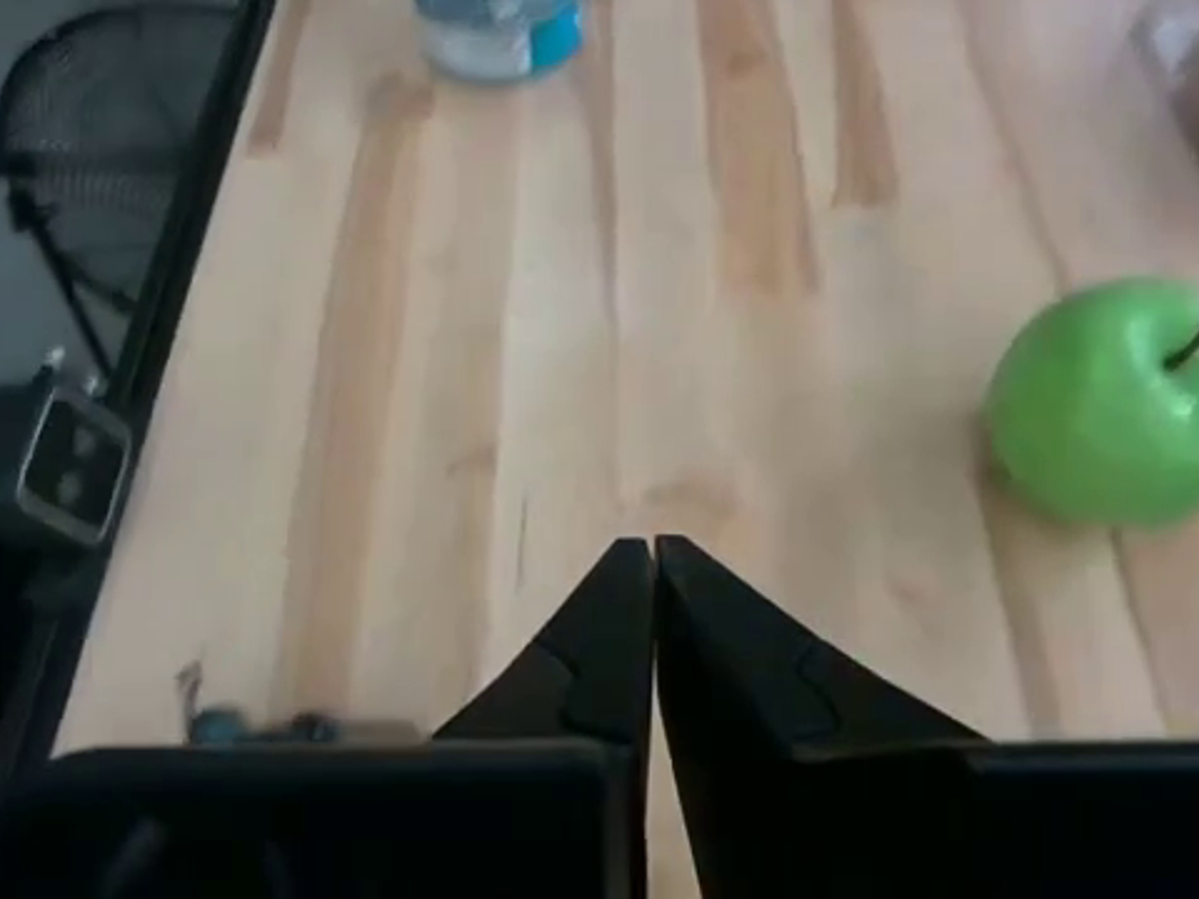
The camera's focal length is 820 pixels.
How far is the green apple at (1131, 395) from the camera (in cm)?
25.9
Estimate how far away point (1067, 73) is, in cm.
40.0
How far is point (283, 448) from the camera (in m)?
0.315
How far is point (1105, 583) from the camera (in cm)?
28.0
